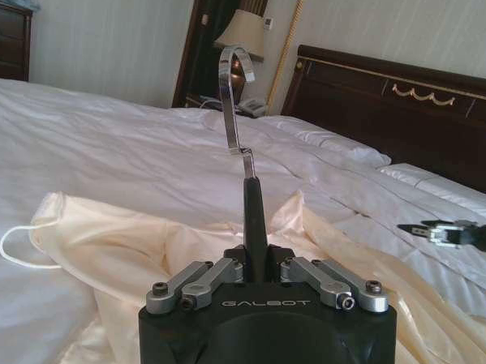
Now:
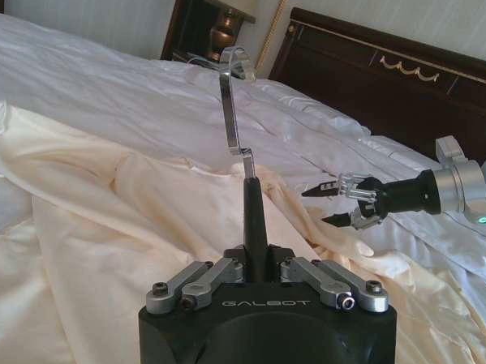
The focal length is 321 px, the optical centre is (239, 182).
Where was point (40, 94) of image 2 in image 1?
[80, 166]
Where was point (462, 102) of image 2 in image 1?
[483, 124]
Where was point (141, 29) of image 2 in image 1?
[153, 76]
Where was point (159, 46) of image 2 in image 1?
[171, 91]
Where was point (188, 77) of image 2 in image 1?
[206, 122]
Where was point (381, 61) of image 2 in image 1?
[393, 89]
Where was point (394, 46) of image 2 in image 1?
[405, 74]
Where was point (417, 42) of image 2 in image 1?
[427, 69]
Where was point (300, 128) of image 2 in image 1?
[325, 167]
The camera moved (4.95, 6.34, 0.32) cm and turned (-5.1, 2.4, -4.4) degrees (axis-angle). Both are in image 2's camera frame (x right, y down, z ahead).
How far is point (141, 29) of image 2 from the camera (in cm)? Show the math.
Same point in image 1: (153, 76)
Lens distortion: small
Corrected for the turn = (153, 76) rotated by (5.1, -2.4, 4.4) degrees = (145, 35)
Disparity in y = 35 − 29 = 6 px, too small to triangulate
Depth ≈ 348.7 cm
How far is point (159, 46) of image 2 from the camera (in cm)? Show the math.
Same point in image 1: (171, 91)
Lens distortion: small
Corrected for the turn = (171, 91) rotated by (5.1, -2.4, 4.4) degrees = (163, 52)
Disparity in y = 52 − 46 = 6 px, too small to triangulate
Depth ≈ 371.3 cm
